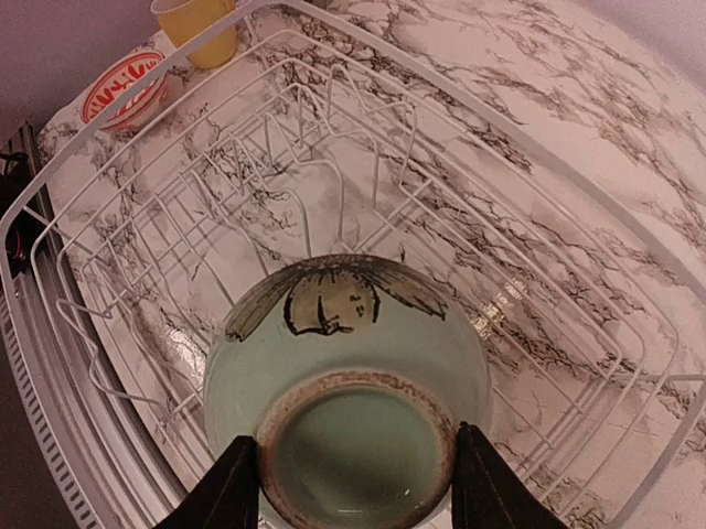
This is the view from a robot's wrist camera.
Operator: The spot at (x=177, y=121) and the spot at (x=494, y=184): which of them is farther from the lens?
(A) the spot at (x=494, y=184) (B) the spot at (x=177, y=121)
Robot: B
Operator: What's the difference between how far the spot at (x=557, y=36) is and how far the spot at (x=654, y=180) is from the camera?
(A) 55 millimeters (B) 79 millimeters
Robot: B
Operator: If I'm looking through this camera, how far away is the spot at (x=312, y=209)?
(A) 197 millimeters (B) 307 millimeters
Robot: B
